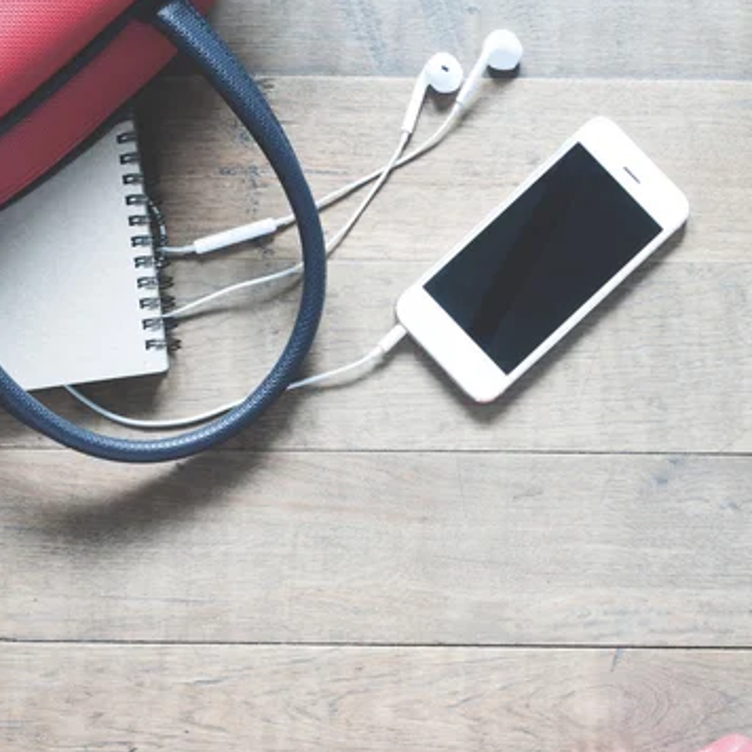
Q1. I need the length of the white smartphone.
A1. 123 mm.

Q2. How wide do my fingers need to spread to hold the white smartphone?
A2. 58 mm.

Q3. How far back from the lens is the white smartphone?
A3. 799 mm.

